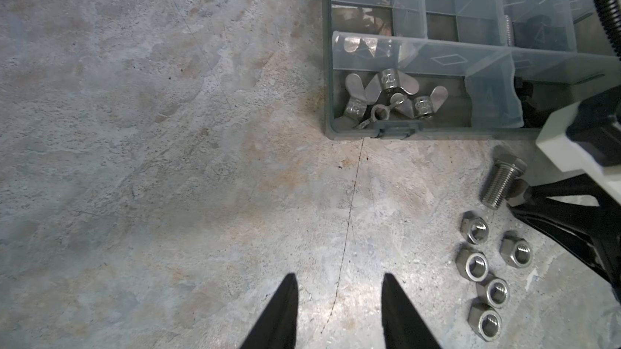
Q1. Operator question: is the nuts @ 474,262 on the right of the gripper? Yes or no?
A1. yes

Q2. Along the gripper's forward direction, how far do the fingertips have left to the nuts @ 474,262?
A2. 9.6 centimetres forward.

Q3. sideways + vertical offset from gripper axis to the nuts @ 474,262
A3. 12.7 centimetres right; 10.9 centimetres down.

